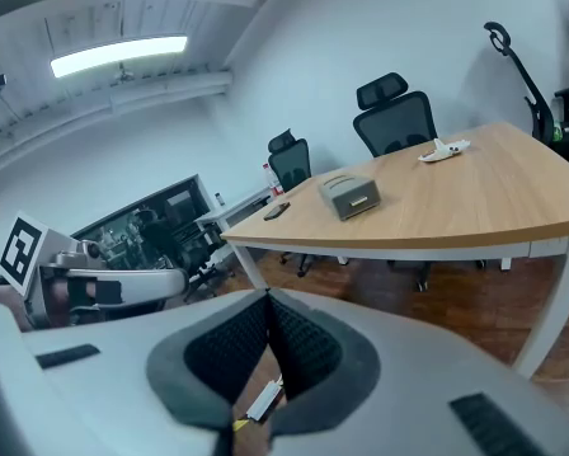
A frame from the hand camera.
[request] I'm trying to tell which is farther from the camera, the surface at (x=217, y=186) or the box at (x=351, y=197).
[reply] surface at (x=217, y=186)
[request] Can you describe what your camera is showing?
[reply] A tilted view of an office shows a wooden-topped table with a few objects on it, mesh-backed chairs behind it, and gripper parts in the foreground.
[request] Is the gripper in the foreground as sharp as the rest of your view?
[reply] No, the gripper close to the camera looks blurry.
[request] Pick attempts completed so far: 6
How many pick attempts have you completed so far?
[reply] I have completed 6 pick attempts so far.
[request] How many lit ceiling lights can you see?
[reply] There is one lit ceiling light.
